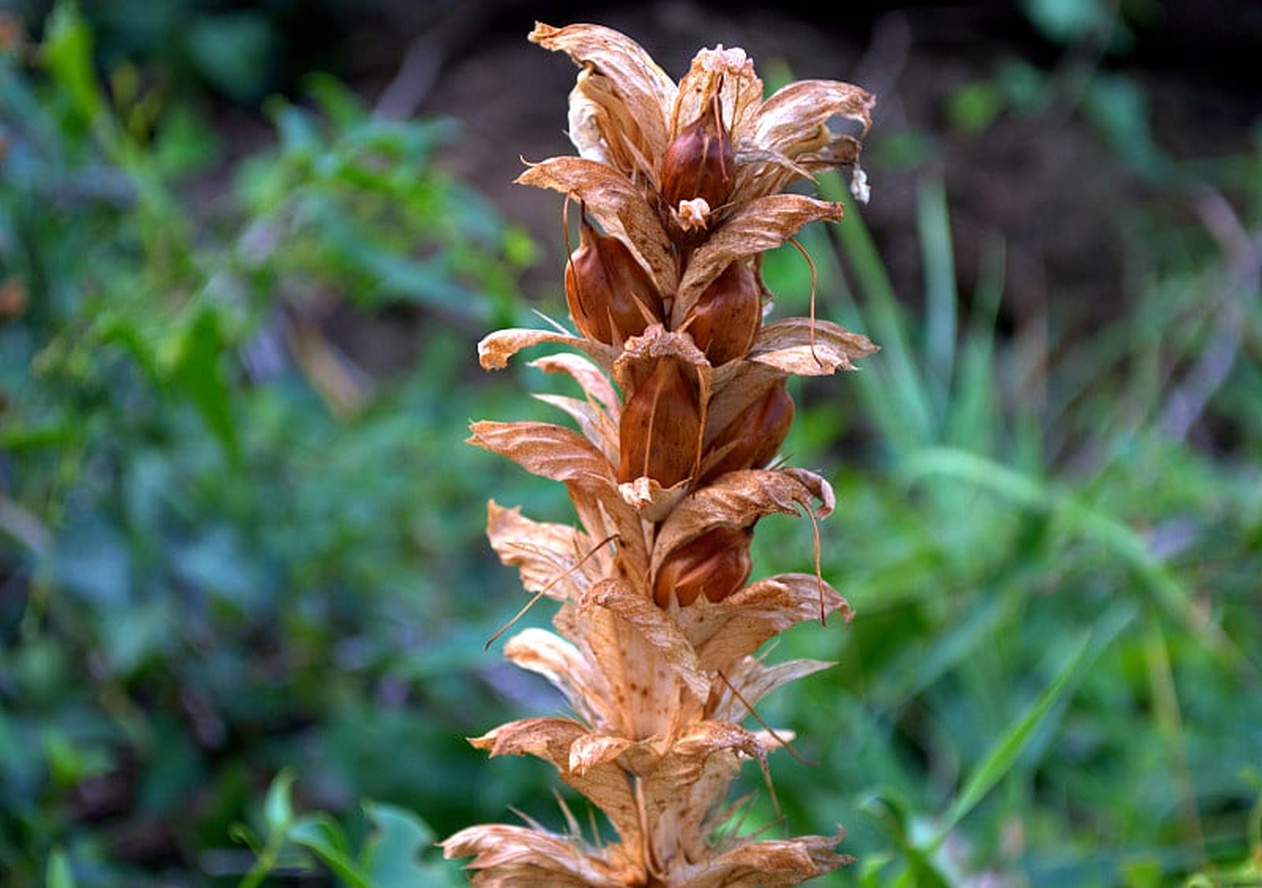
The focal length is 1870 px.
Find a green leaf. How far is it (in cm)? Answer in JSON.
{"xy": [1032, 720], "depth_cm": 31.3}
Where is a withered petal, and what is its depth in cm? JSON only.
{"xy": [740, 503], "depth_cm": 24.9}
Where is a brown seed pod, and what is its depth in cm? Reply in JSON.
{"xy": [609, 289], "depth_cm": 25.3}
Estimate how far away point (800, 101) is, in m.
0.257
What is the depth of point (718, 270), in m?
0.251
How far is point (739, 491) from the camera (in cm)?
24.9
